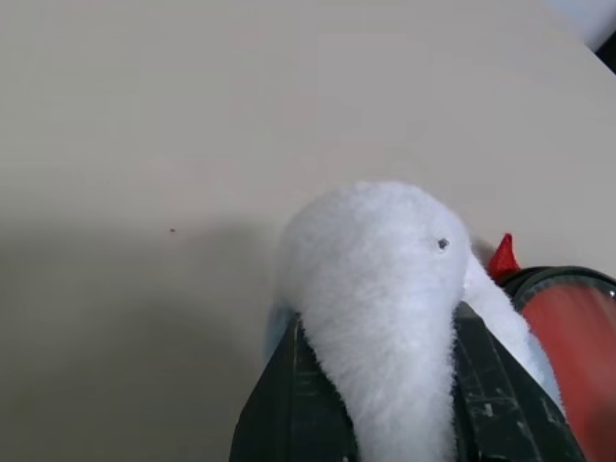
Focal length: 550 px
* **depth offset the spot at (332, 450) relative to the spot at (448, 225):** -24 mm
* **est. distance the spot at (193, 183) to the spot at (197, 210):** 11 mm
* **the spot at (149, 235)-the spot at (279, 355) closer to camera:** The spot at (279, 355)
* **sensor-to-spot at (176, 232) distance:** 161 mm
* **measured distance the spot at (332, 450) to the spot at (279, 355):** 16 mm
